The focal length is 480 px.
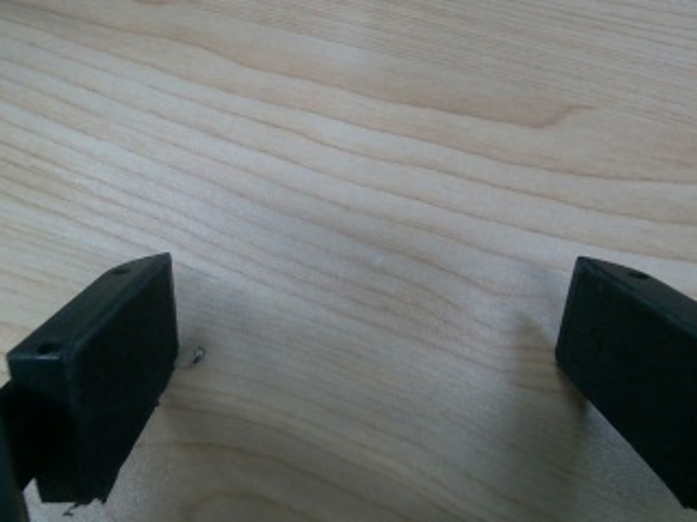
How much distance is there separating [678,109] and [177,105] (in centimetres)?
14.2

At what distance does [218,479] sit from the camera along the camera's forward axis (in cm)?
9.2

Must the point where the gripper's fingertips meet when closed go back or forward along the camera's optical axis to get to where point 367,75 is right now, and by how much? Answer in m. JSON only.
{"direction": "forward", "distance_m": 0.027}

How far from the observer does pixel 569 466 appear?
9.7 cm

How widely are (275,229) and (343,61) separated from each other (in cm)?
6.1

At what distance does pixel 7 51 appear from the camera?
0.14m

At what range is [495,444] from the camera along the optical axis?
0.10 m

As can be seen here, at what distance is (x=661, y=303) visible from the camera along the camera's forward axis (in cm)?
7.2

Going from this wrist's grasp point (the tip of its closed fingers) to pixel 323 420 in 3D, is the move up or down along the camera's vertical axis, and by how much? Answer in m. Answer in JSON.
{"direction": "down", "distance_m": 0.027}

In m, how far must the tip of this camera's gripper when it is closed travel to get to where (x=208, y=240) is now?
0.04

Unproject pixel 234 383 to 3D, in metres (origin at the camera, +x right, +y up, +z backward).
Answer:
(-0.024, -0.026, -0.100)

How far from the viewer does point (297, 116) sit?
0.13 meters

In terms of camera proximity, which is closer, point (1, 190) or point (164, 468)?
point (164, 468)

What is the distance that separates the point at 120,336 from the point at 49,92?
4.09 inches

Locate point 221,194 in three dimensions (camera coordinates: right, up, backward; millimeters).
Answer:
(-33, 17, -120)

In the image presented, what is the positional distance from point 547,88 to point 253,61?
0.285 ft

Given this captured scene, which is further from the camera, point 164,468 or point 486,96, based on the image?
point 486,96

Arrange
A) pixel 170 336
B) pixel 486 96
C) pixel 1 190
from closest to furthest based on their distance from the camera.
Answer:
pixel 170 336
pixel 1 190
pixel 486 96

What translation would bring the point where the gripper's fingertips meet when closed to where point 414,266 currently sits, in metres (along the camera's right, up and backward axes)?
(0.014, 0.005, -0.001)

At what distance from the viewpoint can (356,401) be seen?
0.326 ft

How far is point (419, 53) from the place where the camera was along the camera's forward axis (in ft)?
0.48

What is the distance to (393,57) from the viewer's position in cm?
14.4

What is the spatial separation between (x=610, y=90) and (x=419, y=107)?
5.6 centimetres

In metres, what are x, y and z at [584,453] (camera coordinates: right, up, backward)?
(0.047, -0.039, -0.098)

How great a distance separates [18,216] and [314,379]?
8.6 centimetres

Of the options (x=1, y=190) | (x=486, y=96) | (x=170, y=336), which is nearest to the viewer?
(x=170, y=336)

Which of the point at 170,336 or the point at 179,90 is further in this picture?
the point at 179,90
